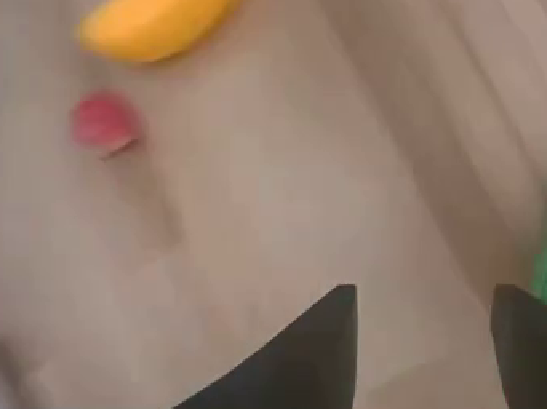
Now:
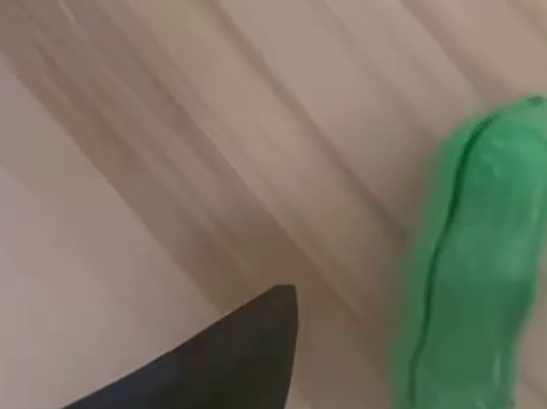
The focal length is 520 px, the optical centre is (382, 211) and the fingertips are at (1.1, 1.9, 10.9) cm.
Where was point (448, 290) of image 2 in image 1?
out of view
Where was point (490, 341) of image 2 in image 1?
out of view
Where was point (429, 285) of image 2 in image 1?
out of view
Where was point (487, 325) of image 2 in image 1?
out of view
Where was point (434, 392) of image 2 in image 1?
out of view
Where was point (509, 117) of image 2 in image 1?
out of view
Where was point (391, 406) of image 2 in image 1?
[531, 279]
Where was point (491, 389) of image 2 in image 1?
out of view
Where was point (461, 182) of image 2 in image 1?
out of view
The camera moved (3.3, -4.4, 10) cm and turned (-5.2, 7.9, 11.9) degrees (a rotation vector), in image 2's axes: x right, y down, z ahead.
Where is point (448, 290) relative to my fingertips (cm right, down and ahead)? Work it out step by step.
In image 1: out of view, so can't triangulate
Depth by eye ≈ 11.6 cm
Right of the camera = (x - centre x) × depth / focal length = (448 - 382) × 11.6 / 520 = 1.5 cm
Down from the camera = (y - centre y) × depth / focal length = (290 - 211) × 11.6 / 520 = 1.8 cm
Offset = (right, down, depth) - fingertips = (1.5, 1.8, 11.6) - (1.1, 1.9, 10.9) = (0.4, -0.1, 0.7) cm
Would closing now pinch that exact spot? maybe
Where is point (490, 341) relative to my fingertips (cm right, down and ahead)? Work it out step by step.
In image 1: out of view, so can't triangulate
Depth by eye ≈ 11.6 cm
Right of the camera = (x - centre x) × depth / focal length = (490 - 382) × 11.6 / 520 = 2.4 cm
Down from the camera = (y - centre y) × depth / focal length = (341 - 211) × 11.6 / 520 = 2.9 cm
Offset = (right, down, depth) - fingertips = (2.4, 2.9, 11.6) - (1.1, 1.9, 10.9) = (1.3, 1.0, 0.7) cm
Would closing now pinch that exact spot? maybe
